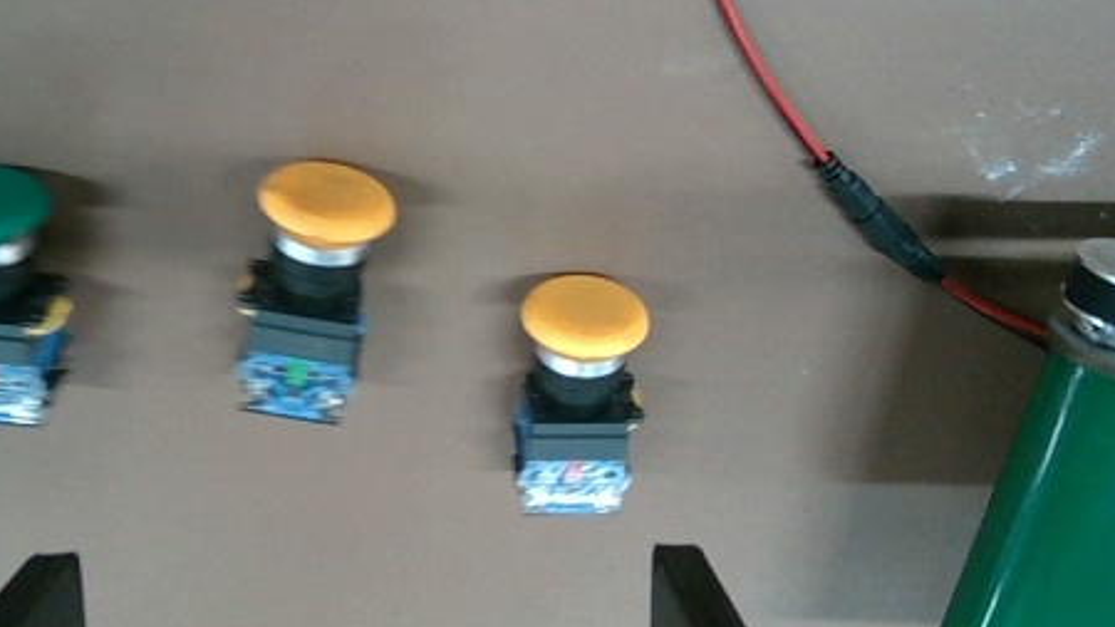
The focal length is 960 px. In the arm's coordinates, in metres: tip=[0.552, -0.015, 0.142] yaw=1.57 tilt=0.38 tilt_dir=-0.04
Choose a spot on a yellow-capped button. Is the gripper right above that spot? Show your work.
Yellow-capped button: pixel (330, 206)
Where the gripper would land: (404, 187)
Offset right in the picture ≈ -0.020 m
Offset up in the picture ≈ 0.006 m
Picture right, in the arm's axes = (cos(yaw), sin(yaw)) = (cos(1.57), sin(1.57)) = (0.001, 1.000)
Picture up, in the arm's axes = (-sin(yaw), cos(yaw)) = (-1.000, 0.001)
Move = offset right × picture right + offset up × picture up = -0.020 × (0.001, 1.000) + 0.006 × (-1.000, 0.001) = (-0.006, -0.020) m
New position = tip + move = (0.552, -0.015) + (-0.006, -0.020) = (0.546, -0.035) m
Length of the move = √((-0.006)² + (-0.020)²) = 0.021 m
Lined up (within 0.02 m)? 0.021 ≥ 0.02, so no
